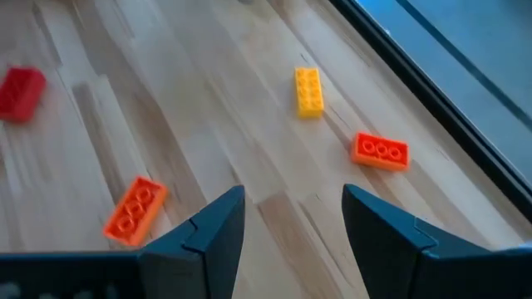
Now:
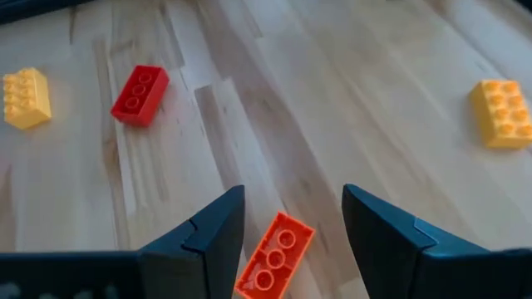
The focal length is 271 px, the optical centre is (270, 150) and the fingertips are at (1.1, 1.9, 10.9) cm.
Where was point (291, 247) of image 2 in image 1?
[147, 200]
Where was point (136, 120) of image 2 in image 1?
[14, 116]
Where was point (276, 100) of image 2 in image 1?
[146, 93]
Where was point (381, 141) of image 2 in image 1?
[226, 120]
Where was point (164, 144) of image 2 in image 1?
[44, 135]
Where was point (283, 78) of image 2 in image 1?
[151, 74]
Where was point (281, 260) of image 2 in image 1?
[139, 210]
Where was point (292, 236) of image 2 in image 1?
[148, 192]
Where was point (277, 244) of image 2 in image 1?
[137, 199]
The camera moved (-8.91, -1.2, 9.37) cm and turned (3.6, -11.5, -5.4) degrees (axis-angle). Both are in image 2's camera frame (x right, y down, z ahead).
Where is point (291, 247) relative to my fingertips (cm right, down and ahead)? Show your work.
In image 1: (147, 200)
Lens distortion: small
With the camera's turn undone = (147, 200) rotated by (-3.6, 11.5, 5.4) degrees = (202, 205)
Parallax in x = 202 - 291 = -89 px
Pixels from centre = 202 - 270 = -68 px
Depth = (focal length × move right - pixels from centre × move ahead) / parallax = (271 × (-8.91) - (-68) × 9.37) / (-89) = (-2414.61 - (-637.16)) / (-89) = -1777.45 / (-89) = 20.0 cm
Right of the camera = (x - centre x) × depth / focal length = (291 - 270) × 20.0 / 271 = 1.5 cm
Down from the camera = (y - centre y) × depth / focal length = (247 - 150) × 20.0 / 271 = 7.2 cm
Offset = (right, down, depth) - fingertips = (1.5, 7.2, 20.0) - (1.1, 1.9, 10.9) = (0.4, 5.3, 9.1) cm
Between the fingers? no
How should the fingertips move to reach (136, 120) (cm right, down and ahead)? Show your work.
In image 1: (14, 116)
Lens distortion: small, but there's too little parallax to triangulate reliably
Estimated depth ≈ 26.1 cm
Right of the camera ≈ -13.1 cm
Down from the camera ≈ -3.0 cm
Offset = (right, down, depth) - fingertips = (-13.1, -3.0, 26.1) - (1.1, 1.9, 10.9) = (-14.2, -4.9, 15.2) cm
Between the fingers? no
